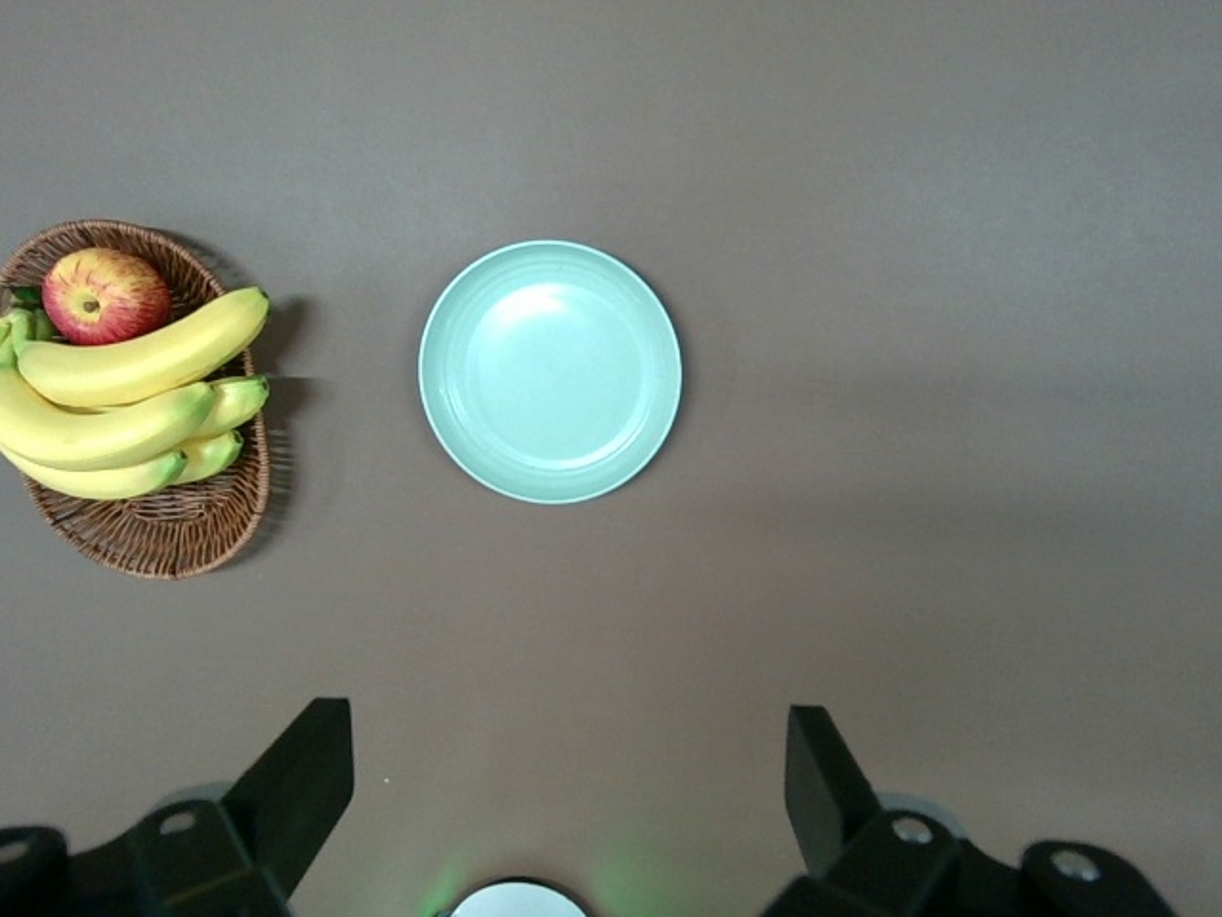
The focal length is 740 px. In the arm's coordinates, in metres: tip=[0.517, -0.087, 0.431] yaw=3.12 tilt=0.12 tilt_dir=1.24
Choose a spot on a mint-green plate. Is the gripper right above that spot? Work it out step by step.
Mint-green plate: at (548, 348)
Where the gripper would land: (623, 438)
Gap right in the image: about -0.057 m
Gap up in the image: about 0.070 m
Image right, in the arm's axes = (cos(yaw), sin(yaw)) = (cos(3.12), sin(3.12)) = (-1.000, 0.022)
Image up, in the arm's axes = (-sin(yaw), cos(yaw)) = (-0.022, -1.000)
Move = gap right * image right + gap up * image up = -0.057 * (-1.000, 0.022) + 0.070 * (-0.022, -1.000) = (0.055, -0.071) m
New position = tip + move = (0.517, -0.087) + (0.055, -0.071) = (0.572, -0.158) m
Length of the move = sqrt(0.055^2 + (-0.071)^2) = 0.090 m
Lined up (within 0.02 m)? 0.090 >= 0.02, so no
